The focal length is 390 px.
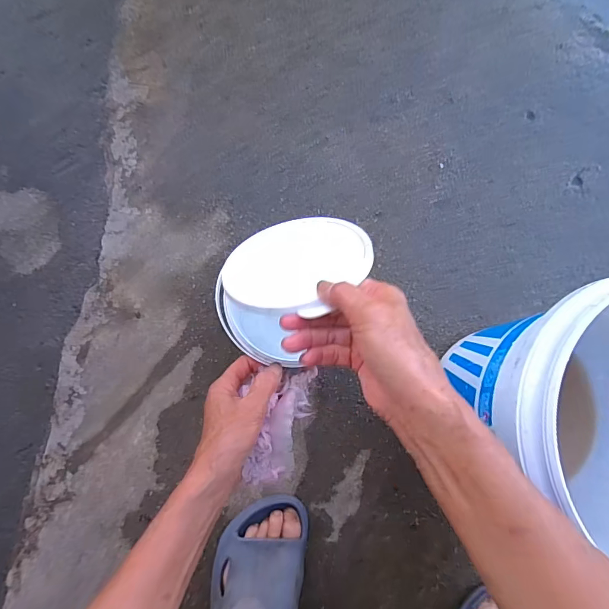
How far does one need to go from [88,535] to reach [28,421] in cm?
15.9

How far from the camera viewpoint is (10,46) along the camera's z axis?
0.571 m

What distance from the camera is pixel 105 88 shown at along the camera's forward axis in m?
0.573

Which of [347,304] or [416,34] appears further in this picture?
[416,34]

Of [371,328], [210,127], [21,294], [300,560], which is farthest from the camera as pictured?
[210,127]

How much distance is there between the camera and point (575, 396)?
53.0 cm

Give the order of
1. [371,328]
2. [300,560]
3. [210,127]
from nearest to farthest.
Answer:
[371,328], [300,560], [210,127]

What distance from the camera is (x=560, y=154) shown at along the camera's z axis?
24.42 inches

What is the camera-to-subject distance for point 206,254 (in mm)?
554

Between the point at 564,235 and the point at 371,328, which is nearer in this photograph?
the point at 371,328

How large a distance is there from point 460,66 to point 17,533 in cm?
89.9

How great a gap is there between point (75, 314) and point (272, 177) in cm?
33.4

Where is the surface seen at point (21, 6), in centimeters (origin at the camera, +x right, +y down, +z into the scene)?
(-42.0, -44.1, 58.5)

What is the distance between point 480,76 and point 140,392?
27.51 inches

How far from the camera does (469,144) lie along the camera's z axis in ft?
2.021

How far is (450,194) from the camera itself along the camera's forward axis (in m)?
0.598

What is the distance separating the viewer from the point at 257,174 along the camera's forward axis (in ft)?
1.899

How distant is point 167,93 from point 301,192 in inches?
9.83

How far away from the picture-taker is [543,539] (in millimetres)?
220

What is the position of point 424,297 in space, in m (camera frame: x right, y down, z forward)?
(0.174, -0.010, 0.571)

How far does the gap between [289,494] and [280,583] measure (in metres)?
0.096

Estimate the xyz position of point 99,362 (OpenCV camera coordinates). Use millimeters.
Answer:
(-272, 77, 519)
